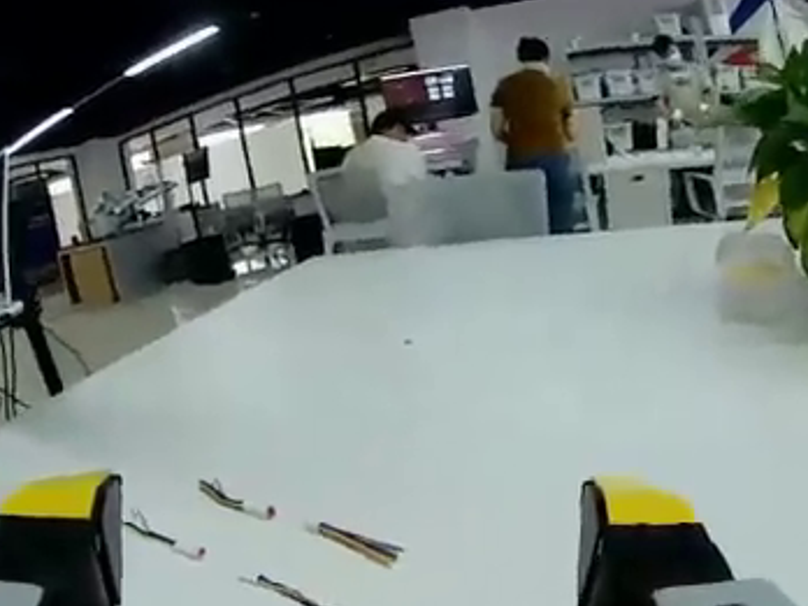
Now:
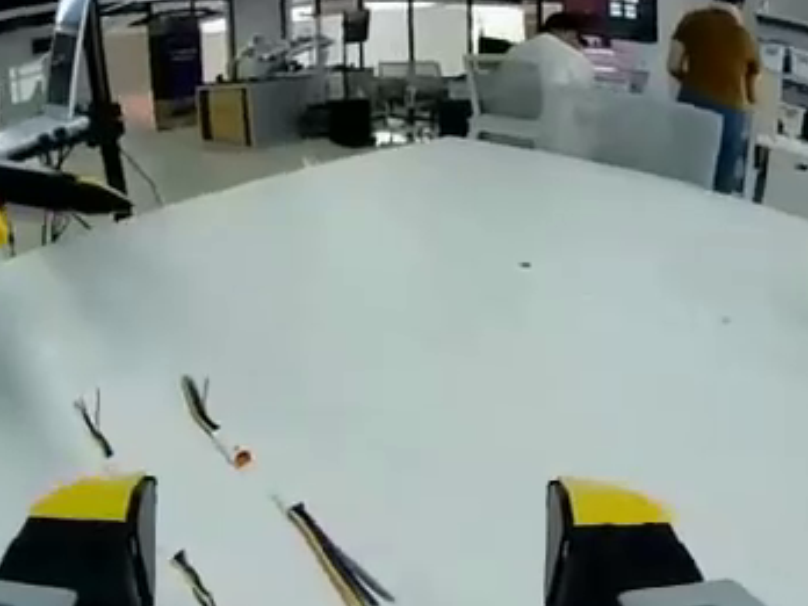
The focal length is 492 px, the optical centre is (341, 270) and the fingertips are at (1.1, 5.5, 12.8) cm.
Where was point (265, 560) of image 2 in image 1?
[313, 571]
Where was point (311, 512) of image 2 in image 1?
[330, 525]
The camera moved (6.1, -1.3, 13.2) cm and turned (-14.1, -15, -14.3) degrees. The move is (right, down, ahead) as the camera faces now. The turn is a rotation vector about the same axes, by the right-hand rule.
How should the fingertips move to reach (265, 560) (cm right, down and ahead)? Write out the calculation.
In image 1: (313, 571)
Lens distortion: large, but it has little effect on this depth
With the camera's turn undone = (313, 571) rotated by (14.1, 15, 14.3) degrees = (386, 426)
Parallax in y = 426 - 560 = -134 px
Pixels from centre = 426 - 270 = 156 px
Depth = (focal length * move down - pixels from centre * move ahead) / parallax = (492 * (-1.3) - 156 * 13.2) / (-134) = (-639.6 - 2059.2) / (-134) = -2698.8 / (-134) = 20.1 cm
Right of the camera ~ -3.6 cm
Down from the camera ~ 13.7 cm
From the fingertips = (right, down, depth) - fingertips = (-3.6, 13.7, 20.1) - (1.1, 5.5, 12.8) = (-4.7, 8.2, 7.3) cm
If I closed now, would that point be between the fingertips? no
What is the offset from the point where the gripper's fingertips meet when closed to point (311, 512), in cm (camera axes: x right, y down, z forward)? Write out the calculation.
In image 1: (330, 525)
Lens distortion: too large to triangulate
Depth ~ 21.7 cm
Right of the camera ~ -1.4 cm
Down from the camera ~ 11.8 cm
From the fingertips = (right, down, depth) - fingertips = (-1.4, 11.8, 21.7) - (1.1, 5.5, 12.8) = (-2.5, 6.3, 8.9) cm
If I closed now, would that point be between the fingertips? no
